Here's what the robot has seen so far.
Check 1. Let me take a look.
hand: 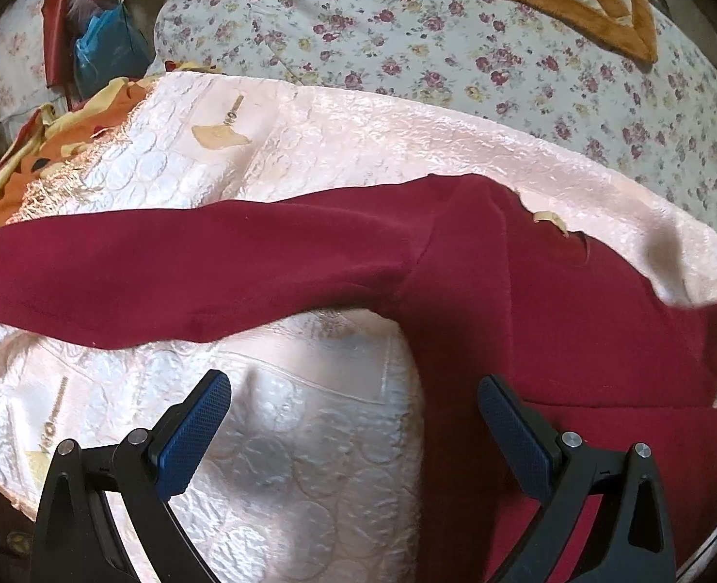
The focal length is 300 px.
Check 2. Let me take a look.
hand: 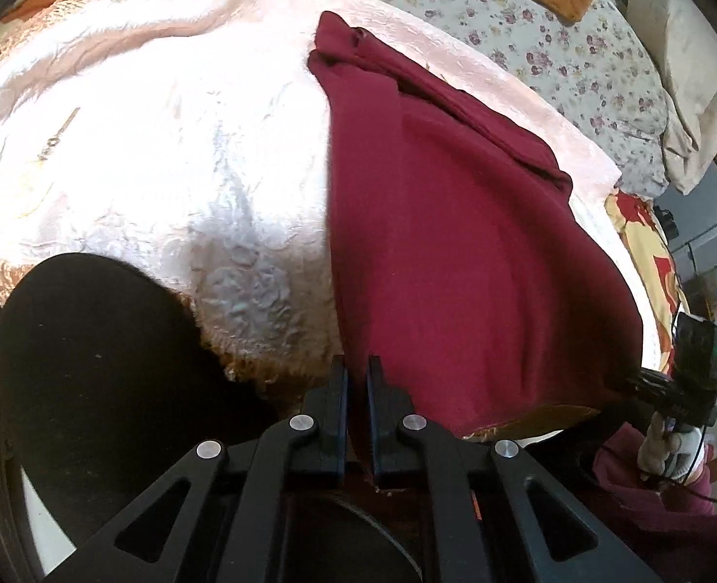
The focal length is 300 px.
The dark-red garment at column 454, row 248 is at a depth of 17.6cm.
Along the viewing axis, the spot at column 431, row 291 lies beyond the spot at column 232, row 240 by 3.4cm.
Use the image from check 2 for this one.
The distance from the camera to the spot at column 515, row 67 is 40.9cm.
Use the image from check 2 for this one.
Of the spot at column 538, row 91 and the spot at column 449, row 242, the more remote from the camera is the spot at column 538, row 91.
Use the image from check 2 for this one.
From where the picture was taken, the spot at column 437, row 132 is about 20.6cm away.
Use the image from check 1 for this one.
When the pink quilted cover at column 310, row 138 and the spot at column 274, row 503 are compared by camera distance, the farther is the pink quilted cover at column 310, row 138.
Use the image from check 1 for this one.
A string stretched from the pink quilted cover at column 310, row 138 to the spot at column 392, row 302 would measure 25.8cm.
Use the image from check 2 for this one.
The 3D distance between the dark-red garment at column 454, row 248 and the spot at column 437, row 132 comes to 10.3cm.
